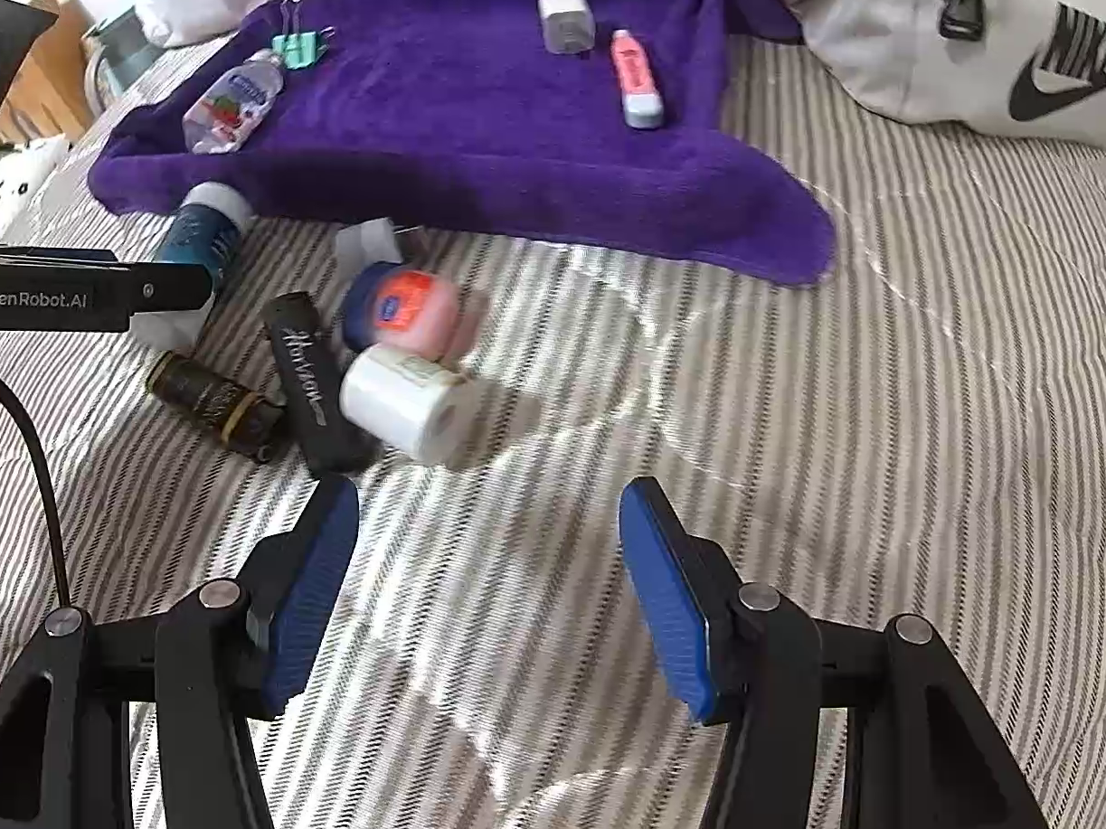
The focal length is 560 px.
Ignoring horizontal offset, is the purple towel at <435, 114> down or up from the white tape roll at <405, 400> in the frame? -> up
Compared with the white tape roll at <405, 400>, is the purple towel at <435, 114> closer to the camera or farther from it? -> farther
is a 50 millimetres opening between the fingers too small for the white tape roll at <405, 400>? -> no
